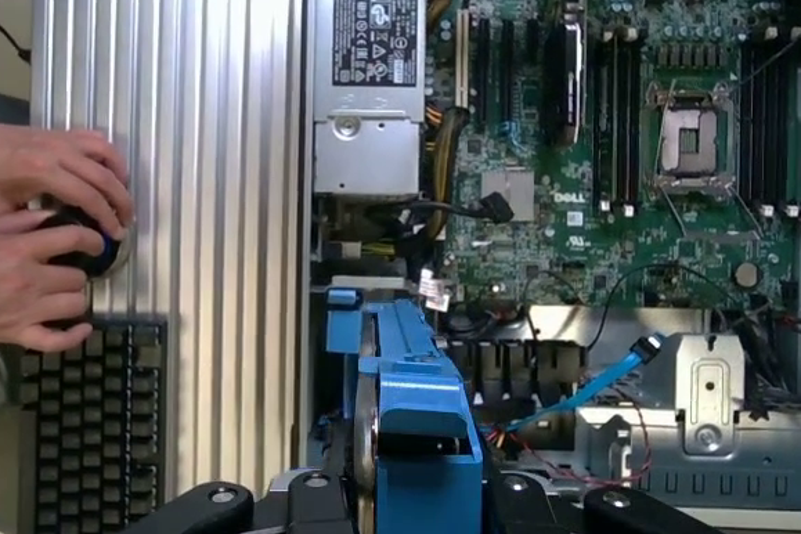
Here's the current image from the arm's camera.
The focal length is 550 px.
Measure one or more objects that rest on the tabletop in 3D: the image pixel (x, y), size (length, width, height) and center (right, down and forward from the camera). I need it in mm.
black round object: [93, 266]; [60, 43, 59]; [-272, -20, 459] mm

